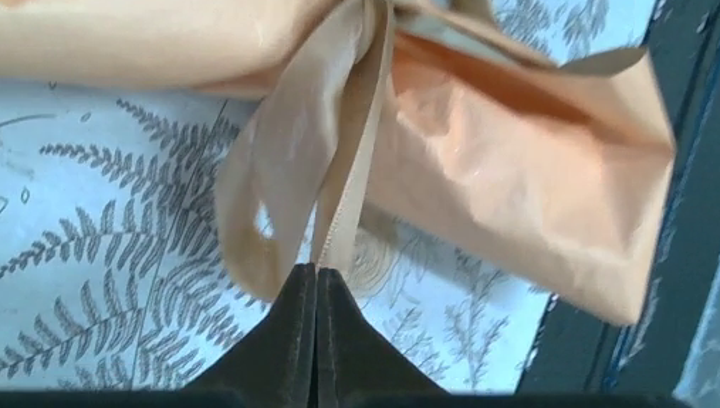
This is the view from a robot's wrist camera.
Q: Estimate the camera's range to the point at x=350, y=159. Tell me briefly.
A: About 6.3 in.
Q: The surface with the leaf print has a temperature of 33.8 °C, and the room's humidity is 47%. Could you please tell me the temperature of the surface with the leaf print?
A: 33.8 °C
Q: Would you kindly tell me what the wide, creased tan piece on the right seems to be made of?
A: It looks like paper or a thin, paper-like sheet.
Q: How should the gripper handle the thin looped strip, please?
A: Please pinch it gently and lift slowly so that it doesn't tear or come undone.
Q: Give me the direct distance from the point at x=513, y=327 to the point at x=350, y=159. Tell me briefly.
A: It's about 6.6 in.
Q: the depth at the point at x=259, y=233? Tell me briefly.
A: The depth is 7.6 in.
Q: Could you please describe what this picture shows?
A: A dark gripper reaches toward a looped tan strip attached to a bunched, peach-tan sheet of material, which lies on a white surface printed with dark fern-like leaves.
